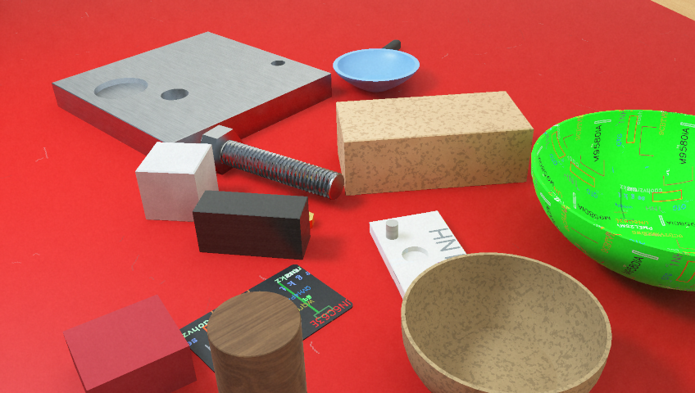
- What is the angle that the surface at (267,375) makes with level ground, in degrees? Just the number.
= 90
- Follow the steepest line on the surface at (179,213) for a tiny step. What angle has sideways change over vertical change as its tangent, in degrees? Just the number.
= 0
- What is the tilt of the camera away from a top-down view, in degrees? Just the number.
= 57
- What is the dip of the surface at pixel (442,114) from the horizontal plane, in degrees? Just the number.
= 0
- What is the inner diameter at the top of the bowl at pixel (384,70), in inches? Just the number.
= 2.9
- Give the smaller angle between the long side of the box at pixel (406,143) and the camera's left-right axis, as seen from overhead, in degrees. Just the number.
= 6
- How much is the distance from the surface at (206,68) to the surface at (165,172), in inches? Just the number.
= 8.6
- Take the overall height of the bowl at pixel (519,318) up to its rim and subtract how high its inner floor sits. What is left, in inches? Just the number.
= 1.4
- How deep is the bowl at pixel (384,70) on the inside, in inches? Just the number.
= 0.7
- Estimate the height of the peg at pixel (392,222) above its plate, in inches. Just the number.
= 0.4
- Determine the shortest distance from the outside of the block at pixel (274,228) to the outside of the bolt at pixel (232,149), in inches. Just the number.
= 1.2
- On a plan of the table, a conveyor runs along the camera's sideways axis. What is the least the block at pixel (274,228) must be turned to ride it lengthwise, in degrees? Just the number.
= 9
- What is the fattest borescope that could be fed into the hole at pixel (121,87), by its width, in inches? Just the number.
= 1.8
